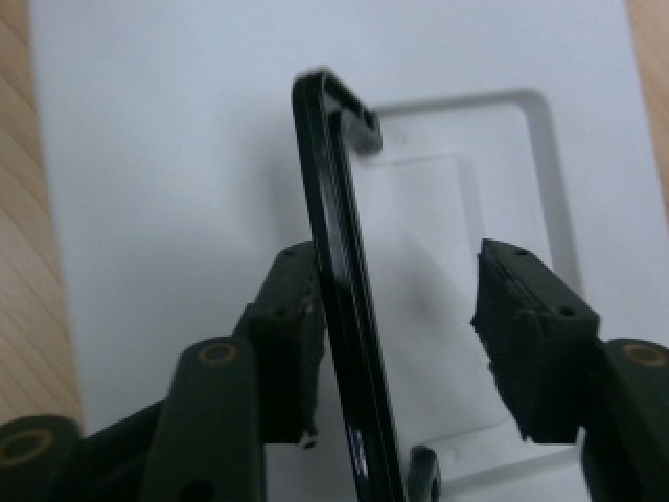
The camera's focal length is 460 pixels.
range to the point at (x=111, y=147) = 12 cm
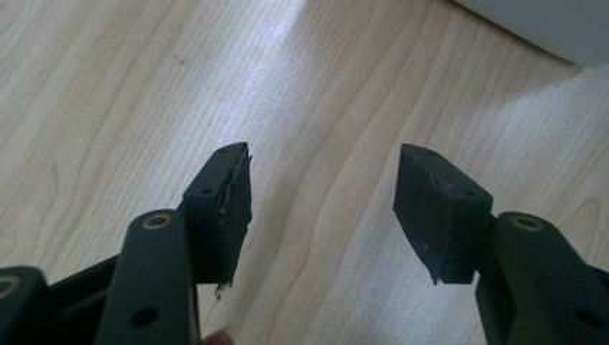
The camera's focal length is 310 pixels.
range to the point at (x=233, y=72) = 15 cm
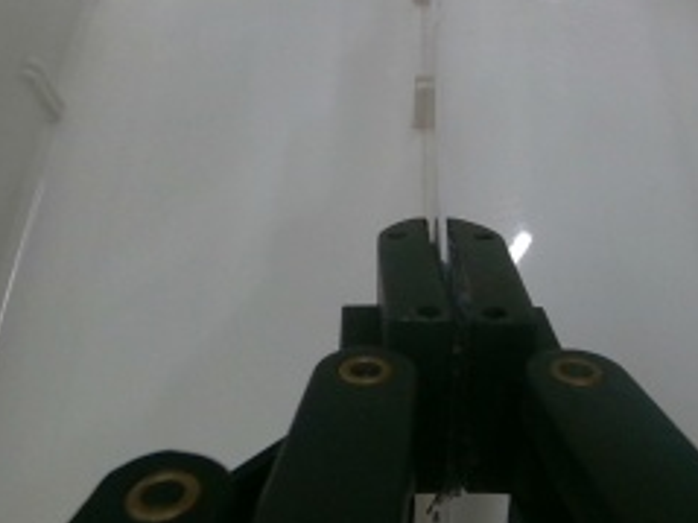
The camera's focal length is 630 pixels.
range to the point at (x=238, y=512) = 6 cm
